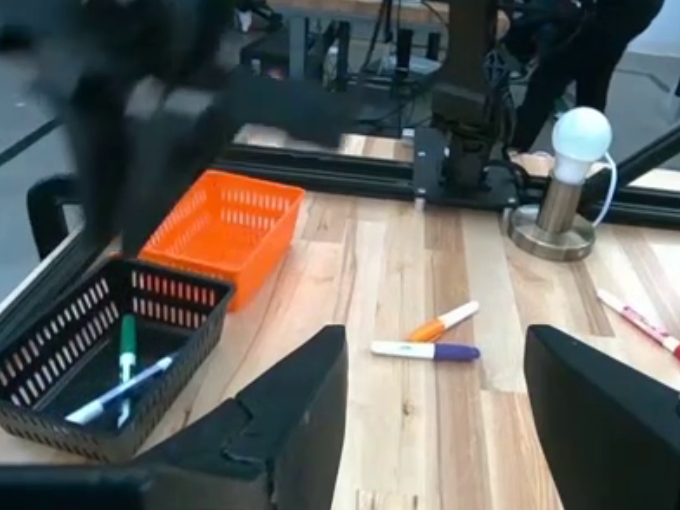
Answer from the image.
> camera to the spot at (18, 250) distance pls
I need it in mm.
around 2029 millimeters
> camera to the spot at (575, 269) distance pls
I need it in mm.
around 573 millimeters
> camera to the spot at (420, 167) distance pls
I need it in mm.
around 701 millimeters
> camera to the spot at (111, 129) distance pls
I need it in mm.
around 256 millimeters
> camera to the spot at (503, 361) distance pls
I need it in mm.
around 457 millimeters
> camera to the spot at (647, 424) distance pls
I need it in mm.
around 64 millimeters
